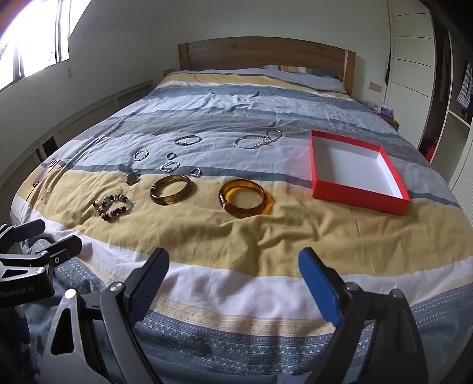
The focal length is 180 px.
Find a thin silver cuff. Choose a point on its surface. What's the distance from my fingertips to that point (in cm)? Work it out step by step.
Where the fingertips would meet: pixel (235, 248), depth ≈ 12.9 cm
Thin silver cuff: pixel (188, 139), depth ≈ 45.5 cm
Ahead = object depth - fingertip depth = 45.5 - 12.9 = 32.6 cm
Right of the fingertips ≈ -12.3 cm
Down from the fingertips ≈ -19.4 cm
Distance = √(ahead² + right² + down²) = √(32.6² + (-12.3)² + (-19.4)²) = 39.9 cm
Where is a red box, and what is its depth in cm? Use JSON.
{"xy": [356, 173], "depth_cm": 33.2}
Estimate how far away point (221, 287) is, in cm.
18.3
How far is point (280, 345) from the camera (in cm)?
13.2
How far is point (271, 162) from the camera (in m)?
0.361
